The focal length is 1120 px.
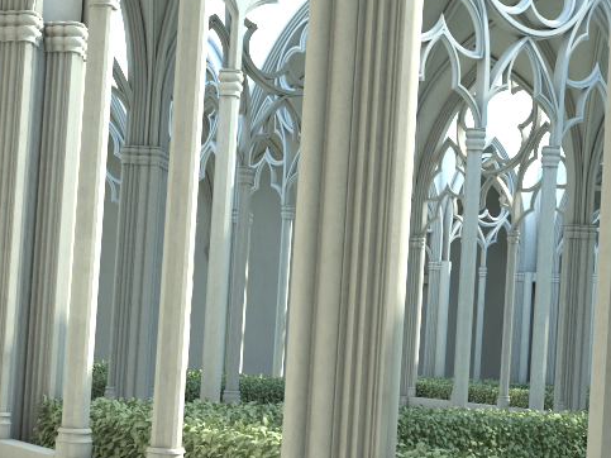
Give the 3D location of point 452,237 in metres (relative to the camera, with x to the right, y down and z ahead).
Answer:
(4.00, 0.24, 30.77)

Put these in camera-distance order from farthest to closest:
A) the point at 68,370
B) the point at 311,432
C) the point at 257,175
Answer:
the point at 257,175
the point at 68,370
the point at 311,432

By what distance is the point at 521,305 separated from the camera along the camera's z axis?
106 feet

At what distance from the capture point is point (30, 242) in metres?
9.39

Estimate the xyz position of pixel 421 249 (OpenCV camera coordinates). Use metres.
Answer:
(2.52, 0.46, 24.40)

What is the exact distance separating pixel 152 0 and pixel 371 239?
1052cm

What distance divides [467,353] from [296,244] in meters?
7.38

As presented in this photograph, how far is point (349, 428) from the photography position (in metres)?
5.34

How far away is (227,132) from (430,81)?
27.0 ft

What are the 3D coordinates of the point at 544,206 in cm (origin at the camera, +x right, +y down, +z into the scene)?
(285, -25, 1349)

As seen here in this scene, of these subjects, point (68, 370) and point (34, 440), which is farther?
point (34, 440)

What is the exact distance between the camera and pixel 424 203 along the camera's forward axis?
24531mm

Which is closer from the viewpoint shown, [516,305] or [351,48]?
[351,48]

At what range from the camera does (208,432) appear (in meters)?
7.23

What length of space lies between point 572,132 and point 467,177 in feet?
29.1

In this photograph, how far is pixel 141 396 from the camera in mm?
14912

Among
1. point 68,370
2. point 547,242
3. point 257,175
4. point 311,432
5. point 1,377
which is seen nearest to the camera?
point 311,432

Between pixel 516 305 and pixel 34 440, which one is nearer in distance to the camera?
pixel 34 440

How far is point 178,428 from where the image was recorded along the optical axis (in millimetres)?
6885

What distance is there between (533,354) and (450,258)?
76.6ft

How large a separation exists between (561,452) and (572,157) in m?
10.0

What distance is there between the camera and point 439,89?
78.1ft

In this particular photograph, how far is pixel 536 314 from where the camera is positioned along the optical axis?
13345 millimetres
